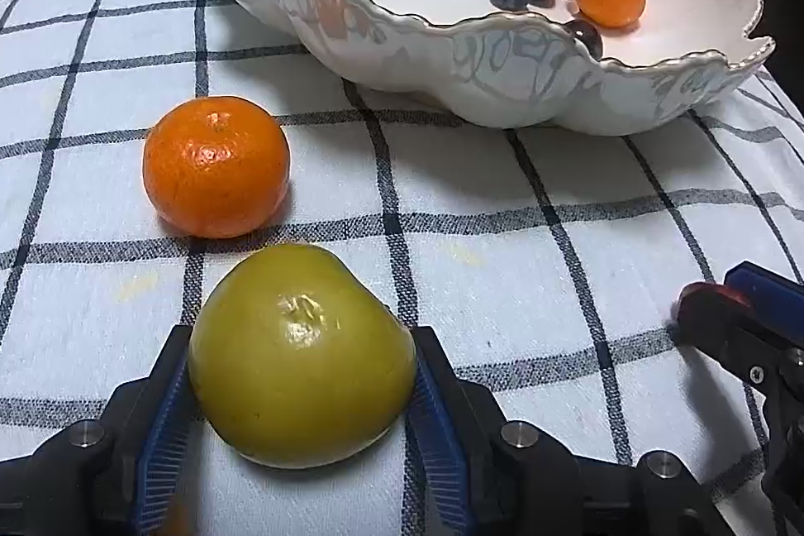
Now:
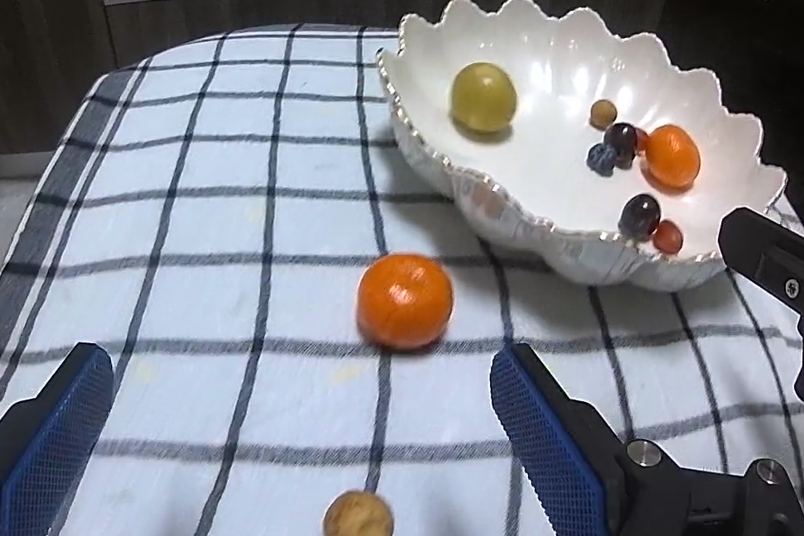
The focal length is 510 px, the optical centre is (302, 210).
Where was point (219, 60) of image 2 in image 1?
out of view
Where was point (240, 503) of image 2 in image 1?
out of view
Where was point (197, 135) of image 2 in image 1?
[7, 27]
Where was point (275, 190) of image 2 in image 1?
[79, 66]
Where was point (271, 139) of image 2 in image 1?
[88, 15]
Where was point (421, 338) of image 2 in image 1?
[242, 218]
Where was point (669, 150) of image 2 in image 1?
out of view
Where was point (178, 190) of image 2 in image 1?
out of view
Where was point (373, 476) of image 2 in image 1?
hidden
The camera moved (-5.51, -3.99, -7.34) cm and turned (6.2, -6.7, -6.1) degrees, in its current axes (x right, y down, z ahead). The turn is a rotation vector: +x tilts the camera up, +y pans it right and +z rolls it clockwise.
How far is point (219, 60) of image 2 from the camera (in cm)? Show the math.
Match in image 1: out of view, so can't triangulate
Depth by eye ≈ 42.0 cm
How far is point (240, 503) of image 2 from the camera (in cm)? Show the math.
Match in image 1: out of view, so can't triangulate
Depth by eye ≈ 17.6 cm
